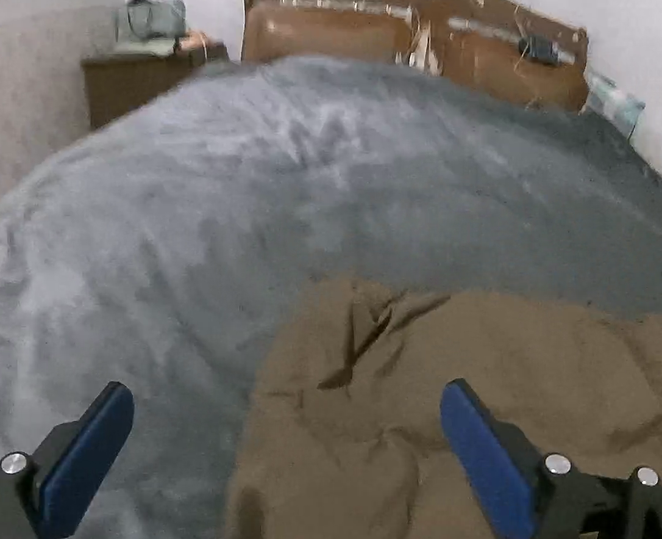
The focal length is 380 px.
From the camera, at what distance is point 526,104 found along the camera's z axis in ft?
5.304

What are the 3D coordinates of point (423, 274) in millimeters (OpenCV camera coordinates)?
(115, 6, 455)

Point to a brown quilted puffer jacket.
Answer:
(389, 481)

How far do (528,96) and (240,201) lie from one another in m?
1.774

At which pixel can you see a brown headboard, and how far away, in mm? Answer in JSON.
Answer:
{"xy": [413, 44], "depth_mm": 1621}

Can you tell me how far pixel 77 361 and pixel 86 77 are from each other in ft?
6.479

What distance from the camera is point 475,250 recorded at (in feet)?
1.708

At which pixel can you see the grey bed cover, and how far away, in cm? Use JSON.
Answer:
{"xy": [225, 233], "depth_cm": 45.8}

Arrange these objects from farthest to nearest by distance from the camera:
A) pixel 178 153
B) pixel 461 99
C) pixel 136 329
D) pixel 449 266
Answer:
pixel 461 99 → pixel 178 153 → pixel 449 266 → pixel 136 329

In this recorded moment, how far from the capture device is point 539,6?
1475mm

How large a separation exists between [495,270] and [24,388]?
22.04 inches

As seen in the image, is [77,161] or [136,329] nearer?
[136,329]

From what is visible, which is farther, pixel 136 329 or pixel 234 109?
pixel 234 109

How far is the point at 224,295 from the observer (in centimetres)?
36.8

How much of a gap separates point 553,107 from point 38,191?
2.110m

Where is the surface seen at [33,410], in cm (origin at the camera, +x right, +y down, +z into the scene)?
(-22.8, 11.0, 20.9)

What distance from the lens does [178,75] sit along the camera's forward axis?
149.3 cm

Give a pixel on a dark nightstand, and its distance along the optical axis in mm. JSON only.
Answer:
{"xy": [144, 74], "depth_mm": 1496}

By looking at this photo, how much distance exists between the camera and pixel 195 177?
57.7 centimetres

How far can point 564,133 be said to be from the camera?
131.5cm

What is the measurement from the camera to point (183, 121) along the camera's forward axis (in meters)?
0.805
